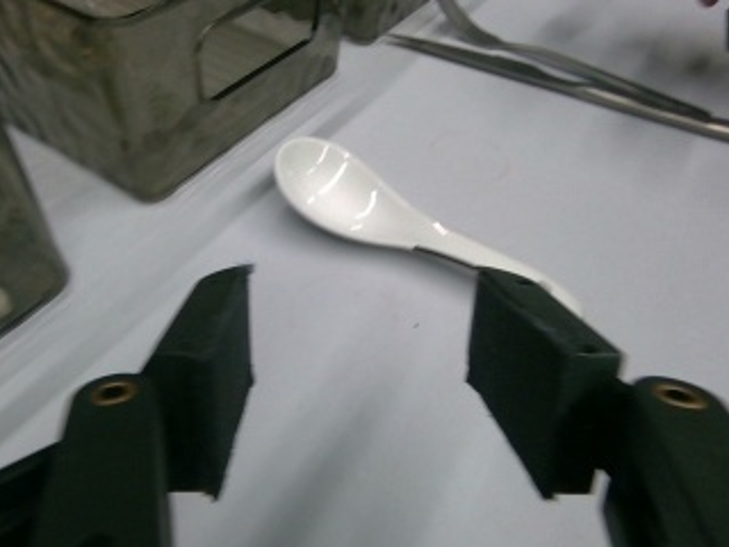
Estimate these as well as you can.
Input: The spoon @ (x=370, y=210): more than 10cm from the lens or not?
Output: yes
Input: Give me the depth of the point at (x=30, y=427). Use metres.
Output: About 0.138m from the camera.
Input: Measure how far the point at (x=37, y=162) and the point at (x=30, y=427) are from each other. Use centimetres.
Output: Estimated: 12.5cm.
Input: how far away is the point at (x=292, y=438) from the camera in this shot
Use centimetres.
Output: The camera is 15.0cm from the point at (x=292, y=438).
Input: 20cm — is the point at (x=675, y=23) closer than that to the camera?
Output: no
